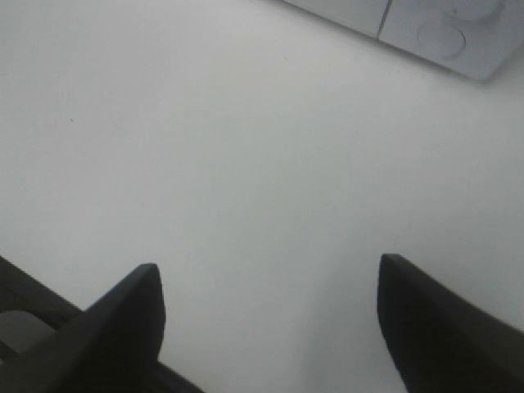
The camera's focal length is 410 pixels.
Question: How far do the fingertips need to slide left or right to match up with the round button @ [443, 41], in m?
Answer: Right by 0.135 m

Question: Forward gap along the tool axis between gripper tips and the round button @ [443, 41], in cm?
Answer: 22.8 cm

